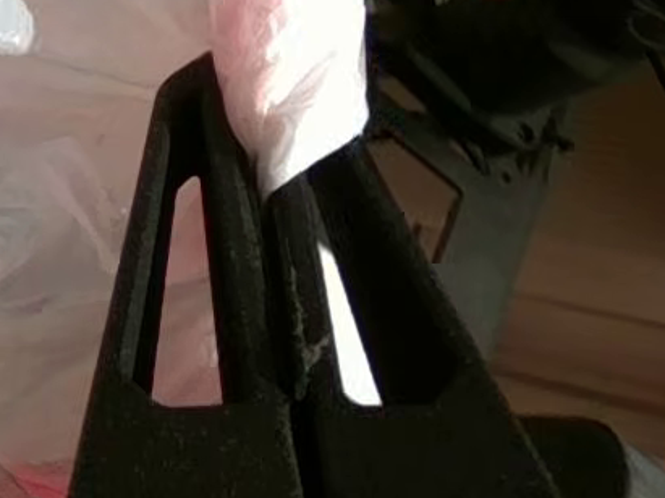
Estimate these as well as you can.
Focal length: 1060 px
Q: Depth estimate for the spot at pixel (x=460, y=189), please. Answer in centimeters.
A: It's 54 centimeters away.
Q: Is the spot at pixel (x=544, y=33) less than 20 centimeters away from where the picture was taken? (Y/N)
A: N
Q: Please tell me the depth of the spot at pixel (x=549, y=107) as seen from the camera. Answer in centimeters.
A: The depth is 52 centimeters.
Q: Out of the spot at pixel (x=482, y=123) and the spot at pixel (x=636, y=29), which is closer in?
A: the spot at pixel (x=636, y=29)
Q: Find the distance between the spot at pixel (x=478, y=133) and the camera. Answer in centimeters.
A: Depth: 53 centimeters.
